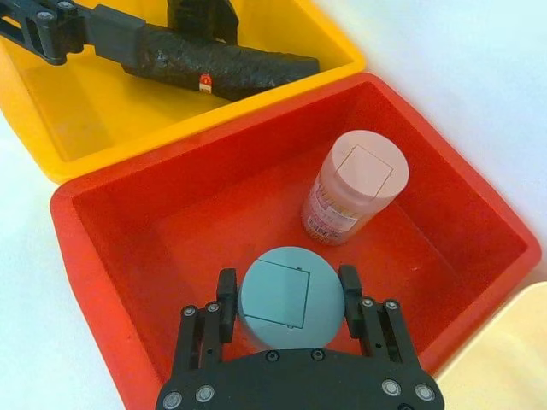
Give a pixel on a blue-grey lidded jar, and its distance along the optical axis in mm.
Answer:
[290, 301], 152 mm

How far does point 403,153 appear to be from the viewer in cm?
25.8

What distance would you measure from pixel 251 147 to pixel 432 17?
155 mm

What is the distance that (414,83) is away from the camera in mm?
259

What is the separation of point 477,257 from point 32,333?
0.976ft

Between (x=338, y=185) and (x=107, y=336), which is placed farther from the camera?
(x=338, y=185)

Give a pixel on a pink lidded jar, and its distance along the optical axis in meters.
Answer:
(352, 185), 0.191 meters

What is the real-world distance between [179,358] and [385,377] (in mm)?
69

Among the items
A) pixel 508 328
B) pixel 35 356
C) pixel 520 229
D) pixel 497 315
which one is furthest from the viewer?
pixel 508 328

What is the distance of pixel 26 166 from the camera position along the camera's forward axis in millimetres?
238

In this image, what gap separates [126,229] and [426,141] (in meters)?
0.22

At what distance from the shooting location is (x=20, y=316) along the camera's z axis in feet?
0.66

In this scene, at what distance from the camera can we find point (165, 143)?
0.19m

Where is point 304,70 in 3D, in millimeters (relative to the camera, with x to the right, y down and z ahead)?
(24, -111, 276)

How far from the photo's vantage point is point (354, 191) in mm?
192

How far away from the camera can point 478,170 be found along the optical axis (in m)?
0.24

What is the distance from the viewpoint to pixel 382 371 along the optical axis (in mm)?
100

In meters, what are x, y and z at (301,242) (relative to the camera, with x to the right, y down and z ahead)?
(0.020, 0.028, 0.256)

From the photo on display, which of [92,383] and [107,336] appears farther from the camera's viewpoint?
[92,383]
